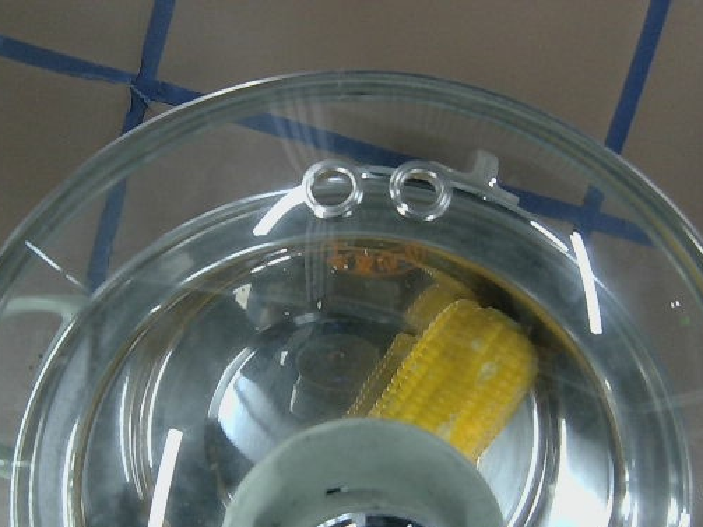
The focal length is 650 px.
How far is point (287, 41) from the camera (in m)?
0.328
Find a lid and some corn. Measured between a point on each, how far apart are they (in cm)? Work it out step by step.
Lid: pixel (229, 285), depth ≈ 23.9 cm
Corn: pixel (466, 373), depth ≈ 25.5 cm
Offset across the image ≈ 9.6 cm
Depth offset = 25.5 − 23.9 = 1.6 cm
Total distance = √(offset across the image² + depth offset²) = √(9.6² + 1.6²) = 9.7 cm
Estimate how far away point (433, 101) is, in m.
0.190
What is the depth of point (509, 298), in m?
0.234
